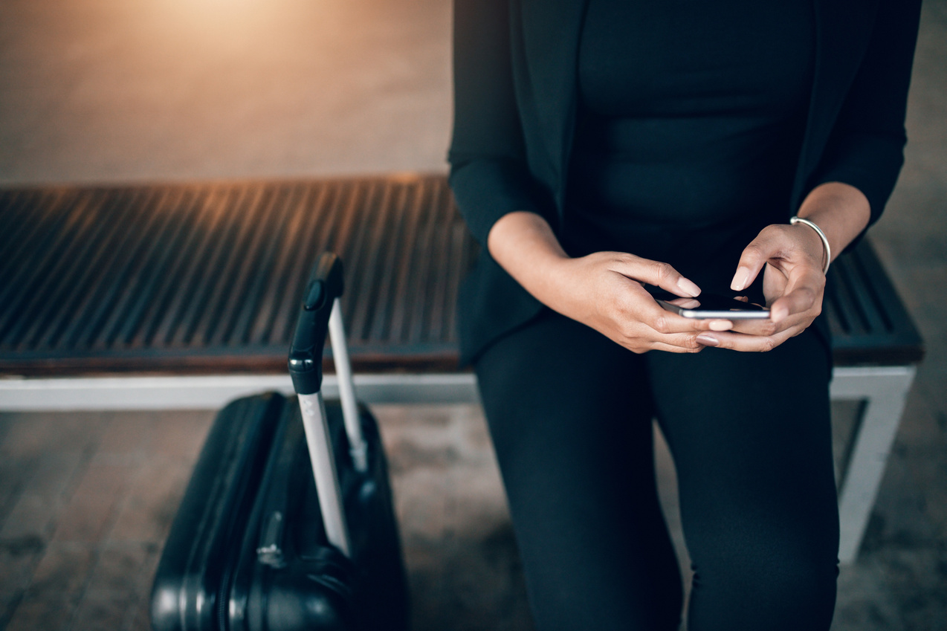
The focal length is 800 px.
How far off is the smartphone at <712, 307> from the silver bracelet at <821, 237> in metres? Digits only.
0.200
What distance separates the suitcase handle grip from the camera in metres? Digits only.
0.766
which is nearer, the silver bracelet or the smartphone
smartphone
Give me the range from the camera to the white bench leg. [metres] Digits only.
1.180
